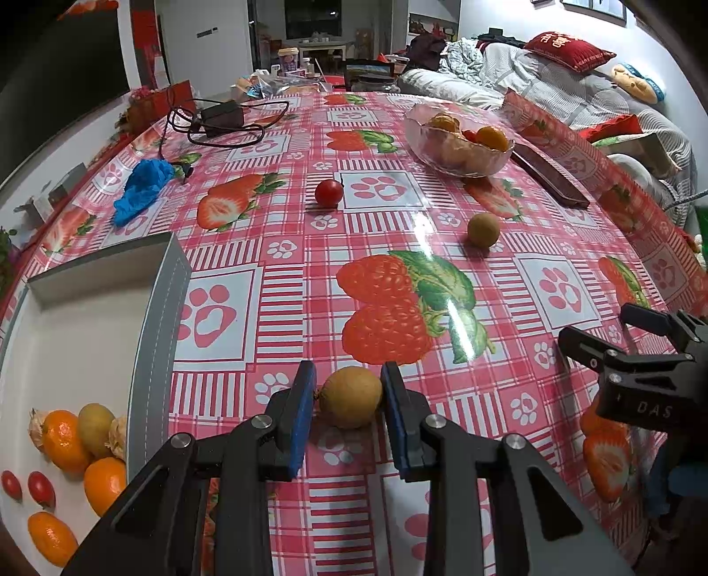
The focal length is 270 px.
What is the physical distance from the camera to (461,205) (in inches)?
8.35

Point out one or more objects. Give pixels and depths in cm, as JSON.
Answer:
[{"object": "white tray", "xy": [155, 336], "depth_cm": 11.0}, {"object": "small tan round fruit", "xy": [350, 396], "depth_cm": 10.0}, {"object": "cherry tomato", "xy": [328, 192], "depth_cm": 19.2}, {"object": "blue cloth", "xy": [141, 188], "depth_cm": 22.8}]

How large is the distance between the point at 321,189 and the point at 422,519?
0.698 feet

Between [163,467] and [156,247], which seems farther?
[156,247]

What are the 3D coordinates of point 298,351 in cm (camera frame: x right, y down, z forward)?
(-2.4, 2.5, 13.4)

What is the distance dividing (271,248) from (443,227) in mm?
126

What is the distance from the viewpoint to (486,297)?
0.154 meters

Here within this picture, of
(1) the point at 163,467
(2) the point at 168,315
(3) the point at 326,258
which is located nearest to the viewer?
(1) the point at 163,467

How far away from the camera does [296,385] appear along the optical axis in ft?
0.321

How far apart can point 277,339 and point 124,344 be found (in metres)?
0.106

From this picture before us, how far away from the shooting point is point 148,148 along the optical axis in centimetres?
32.2

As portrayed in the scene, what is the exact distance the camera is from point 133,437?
0.073 m

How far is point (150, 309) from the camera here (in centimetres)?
10.7

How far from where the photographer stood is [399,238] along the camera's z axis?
18.2 cm

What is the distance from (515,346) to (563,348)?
0.038 metres

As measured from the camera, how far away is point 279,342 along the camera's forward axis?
136mm

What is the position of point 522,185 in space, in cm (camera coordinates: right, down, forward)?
(20.5, -13.6, 24.8)

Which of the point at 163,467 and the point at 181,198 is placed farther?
the point at 181,198
